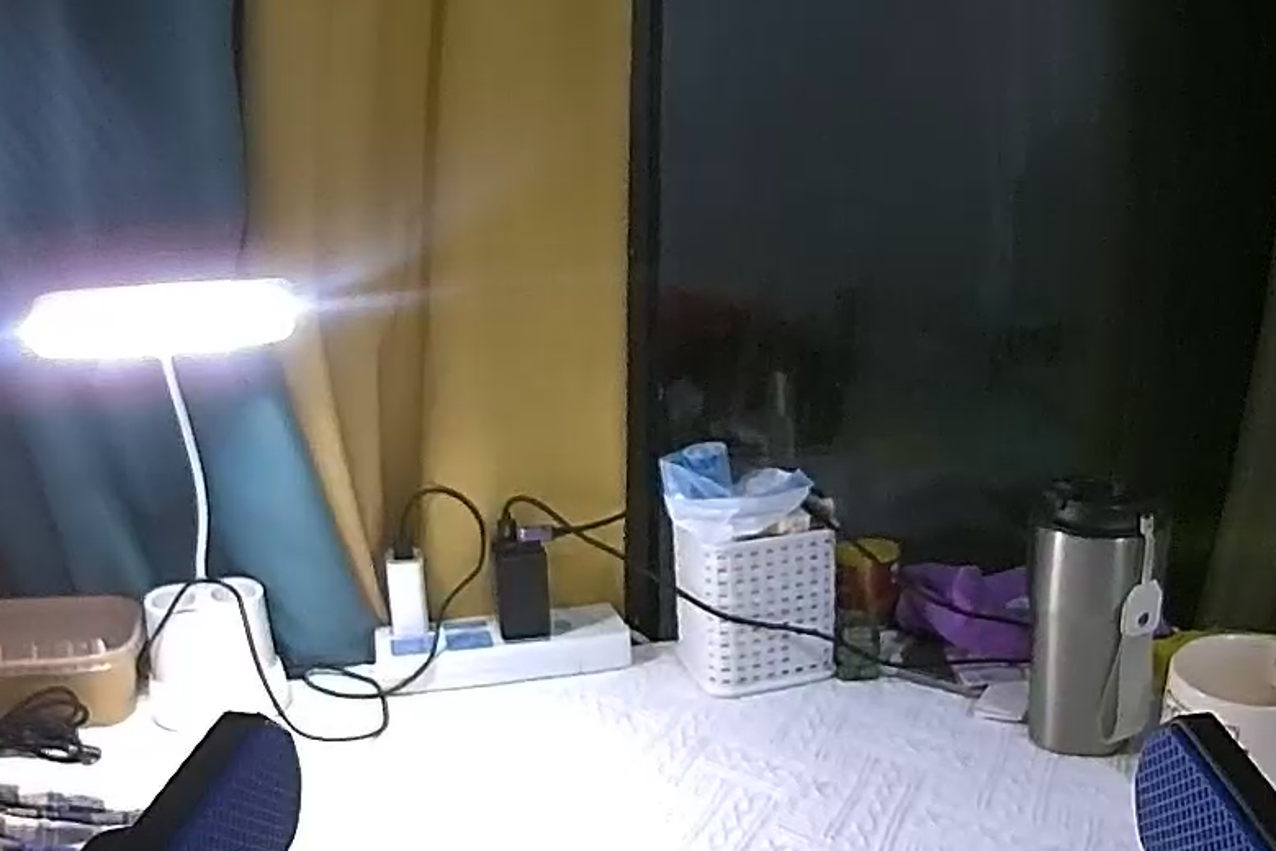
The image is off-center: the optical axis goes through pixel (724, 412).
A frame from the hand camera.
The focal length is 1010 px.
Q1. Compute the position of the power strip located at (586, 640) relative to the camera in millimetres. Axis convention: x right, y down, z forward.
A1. (-96, 149, 722)

